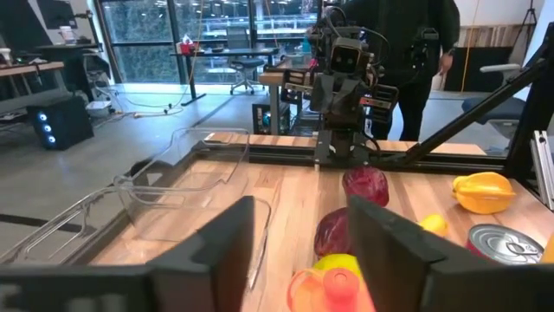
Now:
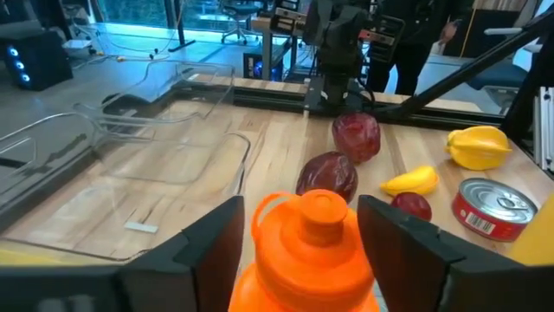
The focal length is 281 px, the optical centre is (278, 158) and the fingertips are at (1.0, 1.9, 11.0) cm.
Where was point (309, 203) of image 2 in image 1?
[330, 280]
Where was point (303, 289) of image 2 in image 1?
out of view
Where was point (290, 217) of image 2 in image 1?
[316, 290]
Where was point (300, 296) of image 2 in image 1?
out of view
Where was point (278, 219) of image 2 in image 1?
[307, 291]
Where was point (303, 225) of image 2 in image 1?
[326, 297]
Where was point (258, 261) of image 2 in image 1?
out of view
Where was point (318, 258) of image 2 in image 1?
out of view
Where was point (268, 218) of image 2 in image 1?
[299, 290]
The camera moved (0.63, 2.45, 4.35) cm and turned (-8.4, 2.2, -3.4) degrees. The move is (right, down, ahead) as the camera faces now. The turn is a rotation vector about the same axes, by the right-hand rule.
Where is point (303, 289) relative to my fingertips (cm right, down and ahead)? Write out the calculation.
Same point in image 1: out of view, so can't triangulate
Depth: about 9.1 cm
Right of the camera = (x - centre x) * depth / focal length = (303 - 278) * 9.1 / 281 = 0.8 cm
Down from the camera = (y - centre y) * depth / focal length = (289 - 158) * 9.1 / 281 = 4.2 cm
From the fingertips = (right, down, depth) - fingertips = (0.8, 4.2, 9.1) - (1.0, 1.9, 11.0) = (-0.2, 2.3, -1.9) cm
Between the fingers? maybe
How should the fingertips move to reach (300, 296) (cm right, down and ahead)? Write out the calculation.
Same point in image 1: out of view, so can't triangulate
Depth: about 9.2 cm
Right of the camera = (x - centre x) * depth / focal length = (300 - 278) * 9.2 / 281 = 0.7 cm
Down from the camera = (y - centre y) * depth / focal length = (296 - 158) * 9.2 / 281 = 4.5 cm
From the fingertips = (right, down, depth) - fingertips = (0.7, 4.5, 9.2) - (1.0, 1.9, 11.0) = (-0.3, 2.6, -1.8) cm
Between the fingers? no
